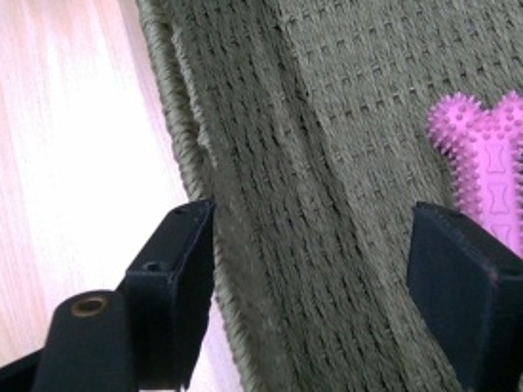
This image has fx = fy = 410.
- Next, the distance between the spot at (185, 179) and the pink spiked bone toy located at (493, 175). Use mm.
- Roughly 159 mm.
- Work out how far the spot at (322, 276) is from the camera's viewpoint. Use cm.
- Roughly 23 cm.
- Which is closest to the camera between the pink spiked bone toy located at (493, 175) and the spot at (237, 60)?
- The pink spiked bone toy located at (493, 175).
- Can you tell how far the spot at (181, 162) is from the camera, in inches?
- Roughly 5 in.
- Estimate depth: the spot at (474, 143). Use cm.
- Roughly 21 cm.
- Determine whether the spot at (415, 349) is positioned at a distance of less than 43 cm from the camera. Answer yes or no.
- Yes.
